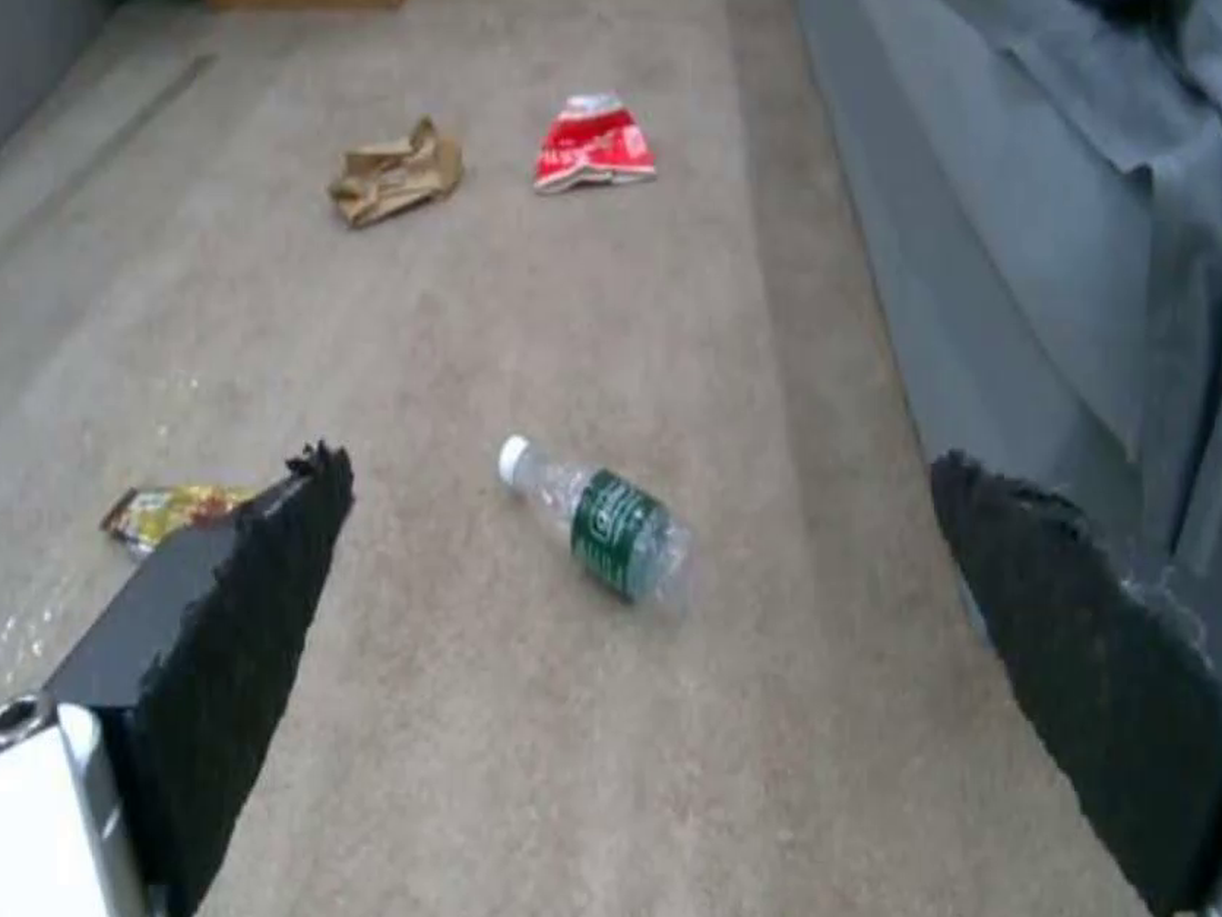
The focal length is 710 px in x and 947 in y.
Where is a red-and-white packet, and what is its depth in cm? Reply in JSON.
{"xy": [595, 144], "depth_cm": 98.0}
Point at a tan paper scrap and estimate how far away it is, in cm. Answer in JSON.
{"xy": [393, 176], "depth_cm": 92.6}
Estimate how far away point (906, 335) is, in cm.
68.3
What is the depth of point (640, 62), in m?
1.25
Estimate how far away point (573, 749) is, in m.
0.49
